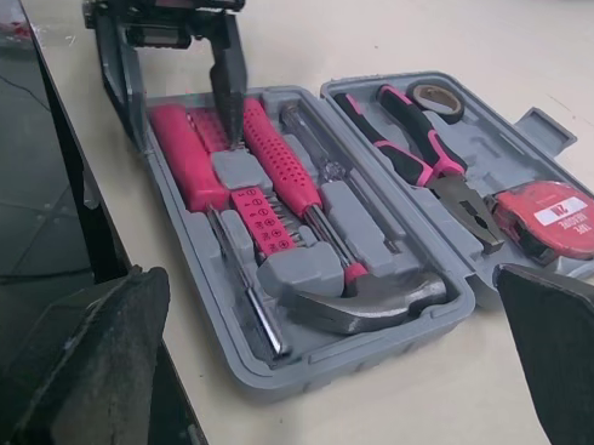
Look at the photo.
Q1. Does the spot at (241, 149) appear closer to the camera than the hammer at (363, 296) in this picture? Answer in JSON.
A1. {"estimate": false}

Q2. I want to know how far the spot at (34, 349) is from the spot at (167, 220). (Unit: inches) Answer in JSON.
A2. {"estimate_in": 7.4}

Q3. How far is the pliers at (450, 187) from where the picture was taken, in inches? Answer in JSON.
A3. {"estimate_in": 11.2}

